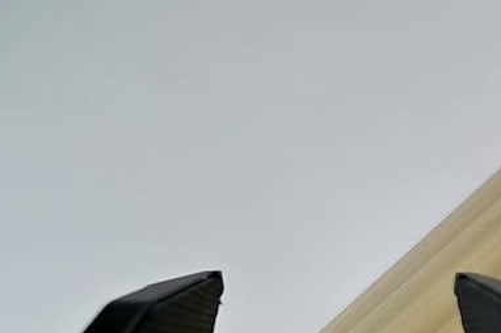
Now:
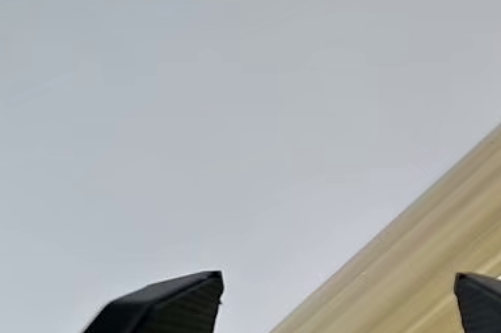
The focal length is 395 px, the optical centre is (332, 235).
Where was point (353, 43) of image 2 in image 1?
[393, 53]
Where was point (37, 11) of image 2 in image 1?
[88, 32]
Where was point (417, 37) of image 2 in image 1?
[459, 44]
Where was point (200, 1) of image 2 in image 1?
[242, 18]
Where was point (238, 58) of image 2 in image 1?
[278, 71]
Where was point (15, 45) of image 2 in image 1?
[67, 65]
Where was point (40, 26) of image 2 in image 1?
[90, 47]
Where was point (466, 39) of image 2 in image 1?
out of view
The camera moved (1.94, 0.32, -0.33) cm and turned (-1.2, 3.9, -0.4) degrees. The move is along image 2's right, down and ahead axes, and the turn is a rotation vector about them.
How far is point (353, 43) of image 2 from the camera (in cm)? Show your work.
Match in image 1: (393, 53)
Lens distortion: small
Without the rotation = (393, 53) rotated by (1.2, -3.9, 0.4) degrees = (367, 45)
Parallax in x = 367 − 353 = 14 px
Pixels from centre = 367 − 332 = 35 px
Depth = (focal length × move right − pixels from centre × move ahead) / parallax = (395 × 1.94 − 35 × (-0.33)) / 14 = (766.3 − (-11.55)) / 14 = 777.85 / 14 = 55.6 cm
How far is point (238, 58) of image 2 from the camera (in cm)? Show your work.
Match in image 1: (278, 71)
Lens distortion: small
Without the rotation = (278, 71) rotated by (1.2, -3.9, 0.4) degrees = (251, 59)
Parallax in x = 251 − 238 = 13 px
Pixels from centre = 251 − 332 = -81 px
Depth = (focal length × move right − pixels from centre × move ahead) / parallax = (395 × 1.94 − (-81) × (-0.33)) / 13 = (766.3 − 26.73) / 13 = 739.57 / 13 = 56.9 cm
